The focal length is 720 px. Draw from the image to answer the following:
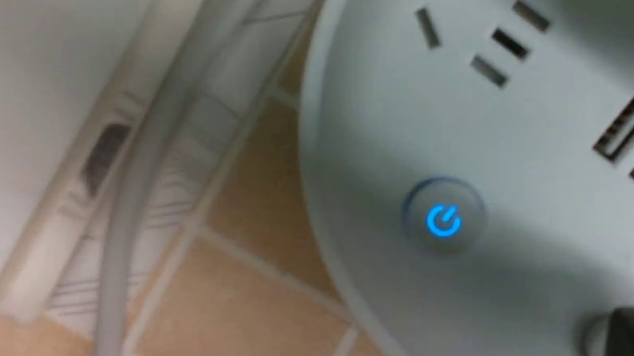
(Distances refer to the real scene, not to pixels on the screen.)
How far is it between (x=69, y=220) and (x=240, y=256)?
4.1cm

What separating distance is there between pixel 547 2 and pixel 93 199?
0.10m

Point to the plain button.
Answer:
[597,341]

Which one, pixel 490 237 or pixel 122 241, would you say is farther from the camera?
pixel 122 241

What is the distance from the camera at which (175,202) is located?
0.18 meters

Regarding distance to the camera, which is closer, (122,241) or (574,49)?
(574,49)

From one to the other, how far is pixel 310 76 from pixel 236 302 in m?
0.07

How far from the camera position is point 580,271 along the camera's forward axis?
0.14m

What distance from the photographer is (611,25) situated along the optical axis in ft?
0.43

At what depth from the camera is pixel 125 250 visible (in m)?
0.18

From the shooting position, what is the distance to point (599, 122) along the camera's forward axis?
13.6 cm

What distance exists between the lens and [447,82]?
0.14 metres

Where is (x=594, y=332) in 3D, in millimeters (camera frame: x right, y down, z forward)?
(56, 31, 143)

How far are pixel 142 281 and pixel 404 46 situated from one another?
92 millimetres

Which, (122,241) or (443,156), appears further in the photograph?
(122,241)

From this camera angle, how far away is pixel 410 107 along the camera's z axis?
0.465ft

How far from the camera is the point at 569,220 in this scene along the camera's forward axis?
140mm

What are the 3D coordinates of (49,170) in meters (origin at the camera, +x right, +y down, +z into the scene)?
(-0.053, -0.002, 0.152)
